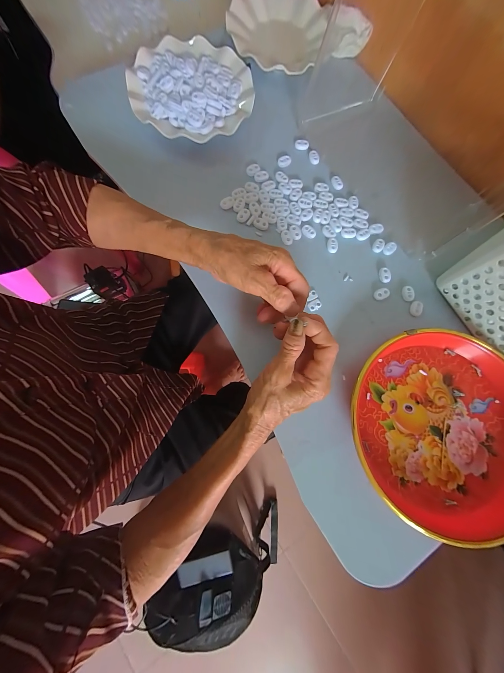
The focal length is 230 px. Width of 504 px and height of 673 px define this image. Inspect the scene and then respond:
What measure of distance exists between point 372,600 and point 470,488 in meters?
1.190

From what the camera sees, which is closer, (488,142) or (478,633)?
(488,142)

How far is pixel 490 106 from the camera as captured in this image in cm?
31.2

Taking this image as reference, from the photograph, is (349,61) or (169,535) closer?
(169,535)

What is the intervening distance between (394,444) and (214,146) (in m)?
0.468

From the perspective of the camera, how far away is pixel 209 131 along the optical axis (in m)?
0.333

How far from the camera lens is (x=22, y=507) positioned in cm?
16.2

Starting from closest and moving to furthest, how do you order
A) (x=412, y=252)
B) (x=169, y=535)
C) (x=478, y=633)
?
(x=169, y=535) → (x=412, y=252) → (x=478, y=633)

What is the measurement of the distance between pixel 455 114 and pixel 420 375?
1.362ft

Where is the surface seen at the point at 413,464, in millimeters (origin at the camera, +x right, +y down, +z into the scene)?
(188, 148, 264)

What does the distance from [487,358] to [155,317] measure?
52.6cm

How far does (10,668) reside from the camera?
0.141 m

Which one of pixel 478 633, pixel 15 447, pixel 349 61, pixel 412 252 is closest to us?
pixel 15 447

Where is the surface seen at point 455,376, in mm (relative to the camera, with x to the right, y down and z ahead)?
(260, 51, 291)

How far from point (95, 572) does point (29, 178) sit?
1.289 feet

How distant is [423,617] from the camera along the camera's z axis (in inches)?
36.22

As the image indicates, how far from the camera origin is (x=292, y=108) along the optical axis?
39.0 cm

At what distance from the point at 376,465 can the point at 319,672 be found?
135.5 cm

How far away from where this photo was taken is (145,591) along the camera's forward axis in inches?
8.67

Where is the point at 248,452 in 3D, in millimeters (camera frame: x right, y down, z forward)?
(-3, 117, 229)

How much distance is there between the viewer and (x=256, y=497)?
88.5 centimetres

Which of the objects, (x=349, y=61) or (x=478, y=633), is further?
(x=478, y=633)

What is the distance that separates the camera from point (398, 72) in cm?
37.6
